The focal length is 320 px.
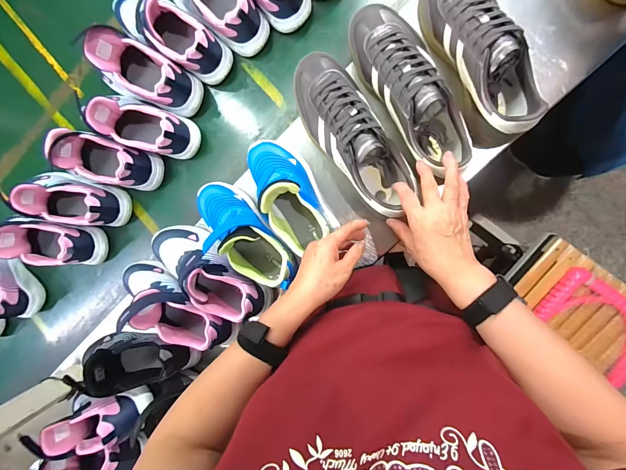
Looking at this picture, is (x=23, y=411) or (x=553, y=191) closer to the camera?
(x=23, y=411)

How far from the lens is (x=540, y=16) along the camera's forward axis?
46.9cm

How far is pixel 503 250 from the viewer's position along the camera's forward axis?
1017 millimetres

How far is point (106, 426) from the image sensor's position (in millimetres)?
495

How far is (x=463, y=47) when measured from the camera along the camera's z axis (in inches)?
16.66

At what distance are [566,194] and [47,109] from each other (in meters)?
1.54

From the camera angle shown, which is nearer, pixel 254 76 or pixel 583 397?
pixel 583 397

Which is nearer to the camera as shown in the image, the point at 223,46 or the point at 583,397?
the point at 583,397

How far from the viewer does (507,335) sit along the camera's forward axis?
1.080 feet

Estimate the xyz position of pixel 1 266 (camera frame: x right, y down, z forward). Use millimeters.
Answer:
(-628, 64, 639)

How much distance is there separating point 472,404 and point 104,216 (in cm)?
64.0

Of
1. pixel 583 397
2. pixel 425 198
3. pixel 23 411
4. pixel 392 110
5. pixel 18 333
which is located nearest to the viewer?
pixel 583 397

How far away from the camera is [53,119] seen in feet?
2.08

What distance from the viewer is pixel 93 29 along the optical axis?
490 mm

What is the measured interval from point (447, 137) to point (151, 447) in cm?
53.7

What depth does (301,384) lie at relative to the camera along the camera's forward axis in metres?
0.27

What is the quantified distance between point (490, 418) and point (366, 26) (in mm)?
492

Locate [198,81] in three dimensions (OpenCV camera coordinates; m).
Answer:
(-0.204, -0.274, 0.567)

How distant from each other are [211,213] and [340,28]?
1.274ft

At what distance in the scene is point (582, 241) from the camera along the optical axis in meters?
1.15

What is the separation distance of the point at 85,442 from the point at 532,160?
52.38 inches

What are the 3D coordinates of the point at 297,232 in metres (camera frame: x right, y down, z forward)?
(-0.025, -0.005, 0.516)

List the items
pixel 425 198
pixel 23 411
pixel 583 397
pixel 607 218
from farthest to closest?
pixel 607 218 > pixel 23 411 > pixel 425 198 > pixel 583 397
